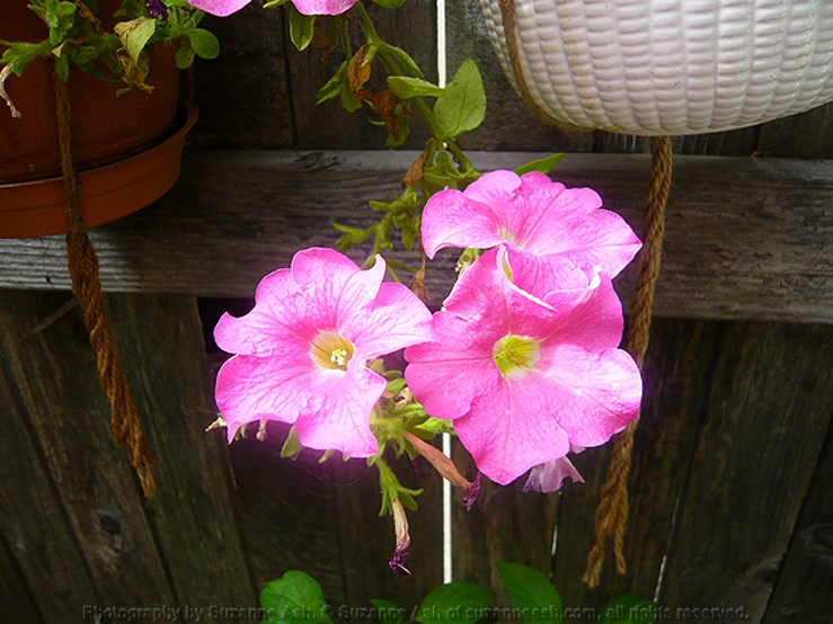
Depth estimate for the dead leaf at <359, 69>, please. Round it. Its depth is about 13 inches.
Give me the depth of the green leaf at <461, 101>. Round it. It's 14 inches away.
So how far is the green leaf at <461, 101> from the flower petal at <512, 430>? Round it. About 6 inches.
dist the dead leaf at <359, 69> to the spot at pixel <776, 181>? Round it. They're about 9 inches apart.
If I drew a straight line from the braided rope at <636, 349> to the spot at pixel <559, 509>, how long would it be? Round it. I get 9 inches.
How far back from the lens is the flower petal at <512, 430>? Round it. Approximately 12 inches.
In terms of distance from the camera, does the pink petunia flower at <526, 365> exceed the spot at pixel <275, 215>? no
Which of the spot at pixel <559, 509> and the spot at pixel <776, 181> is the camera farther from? Farther: the spot at pixel <559, 509>
